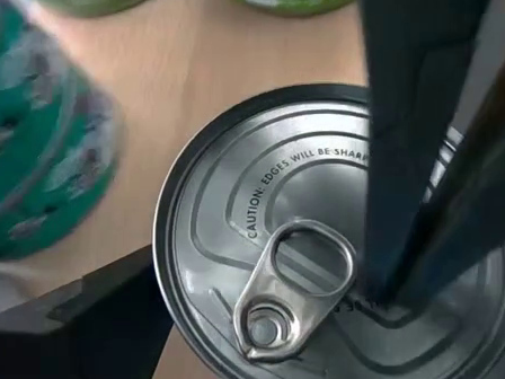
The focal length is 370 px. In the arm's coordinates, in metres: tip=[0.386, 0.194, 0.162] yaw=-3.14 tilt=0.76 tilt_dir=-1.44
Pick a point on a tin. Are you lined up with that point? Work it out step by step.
Tin: at (340, 228)
Spot straight below the gripper: (330, 247)
Offset right in the picture ≈ 0.003 m
Offset up in the picture ≈ -0.002 m
Picture right, in the arm's axes = (cos(yaw), sin(yaw)) = (cos(-3.14), sin(-3.14)) = (-1.000, -0.002)
Picture up, in the arm's axes = (-sin(yaw), cos(yaw)) = (0.002, -1.000)
Move = offset right × picture right + offset up × picture up = 0.003 × (-1.000, -0.002) + (-0.002) × (0.002, -1.000) = (-0.003, 0.002) m
Goal = tip + move = (0.386, 0.194) + (-0.003, 0.002) = (0.383, 0.196) m
Distance to move = √((-0.003)² + 0.002²) = 0.004 m
Lined up (within 0.02 m)? 0.004 < 0.02, so yes
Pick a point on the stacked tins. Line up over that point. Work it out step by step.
Stacked tins: at (17, 164)
Spot straight below the gripper: (330, 247)
Offset right in the picture ≈ -0.095 m
Offset up in the picture ≈ 0.024 m
Picture right, in the arm's axes = (cos(yaw), sin(yaw)) = (cos(-3.14), sin(-3.14)) = (-1.000, -0.002)
Picture up, in the arm's axes = (-sin(yaw), cos(yaw)) = (0.002, -1.000)
Move = offset right × picture right + offset up × picture up = -0.095 × (-1.000, -0.002) + 0.024 × (0.002, -1.000) = (0.095, -0.024) m
Goal = tip + move = (0.386, 0.194) + (0.095, -0.024) = (0.481, 0.170) m
Distance to move = √(0.095² + (-0.024)²) = 0.098 m
Lined up before moving (within 0.02 m)? 0.098 ≥ 0.02, so no
